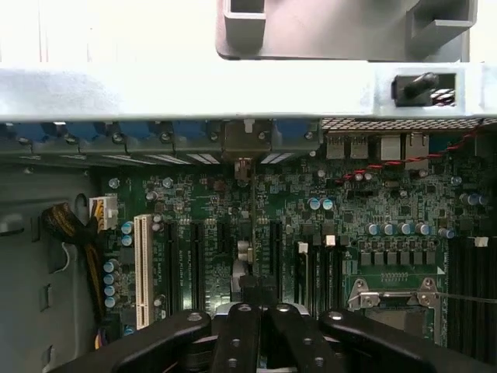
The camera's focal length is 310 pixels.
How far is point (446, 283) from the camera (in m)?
0.244
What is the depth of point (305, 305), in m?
0.236
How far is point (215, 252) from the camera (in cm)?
24.0
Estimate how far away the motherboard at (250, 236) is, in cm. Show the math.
Actual size ≈ 27.2 cm
Endpoints: (105, 233), (449, 242)
Apparent size = √((449 - 105)² + (242 - 233)²) = 344 px
Distance from the camera = focal length · actual size / apparent size = 310 · 27.2 / 344 = 24.5 cm
